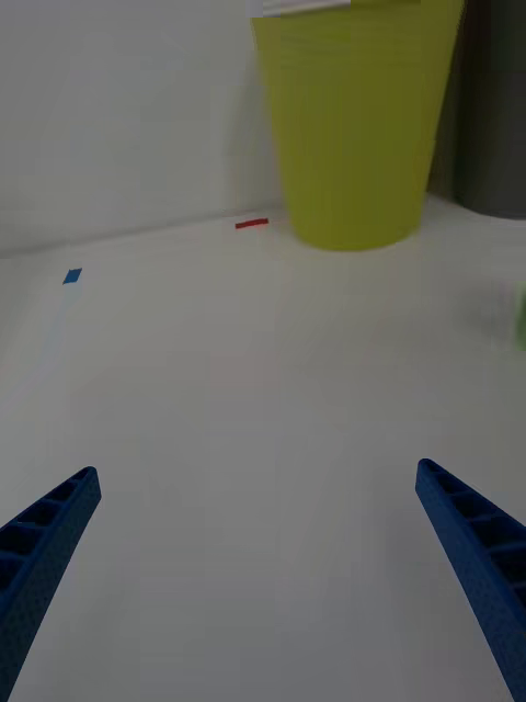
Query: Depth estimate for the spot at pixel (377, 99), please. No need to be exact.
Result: Estimated at 385 mm.
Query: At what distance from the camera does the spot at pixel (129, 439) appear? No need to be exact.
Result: It's 329 mm away.
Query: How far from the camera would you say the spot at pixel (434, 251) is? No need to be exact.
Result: The spot at pixel (434, 251) sits about 470 mm away.
